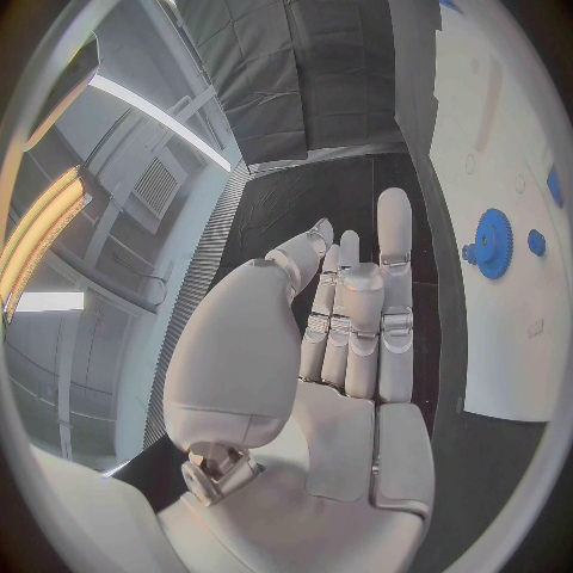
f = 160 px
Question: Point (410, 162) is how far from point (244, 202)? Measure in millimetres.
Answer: Going straight from point (244, 202) to point (410, 162) covers 1230 millimetres.

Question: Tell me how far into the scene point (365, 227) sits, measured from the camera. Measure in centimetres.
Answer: Seen from the camera, point (365, 227) lies at a depth of 74.2 centimetres.

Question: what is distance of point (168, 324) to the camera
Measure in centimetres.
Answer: Along the camera's viewing axis, point (168, 324) is 120.9 centimetres out.

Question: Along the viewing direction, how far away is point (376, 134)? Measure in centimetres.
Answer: The range from the camera to point (376, 134) is 73.6 centimetres.

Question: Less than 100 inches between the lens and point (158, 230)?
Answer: yes

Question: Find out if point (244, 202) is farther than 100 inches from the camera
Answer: no

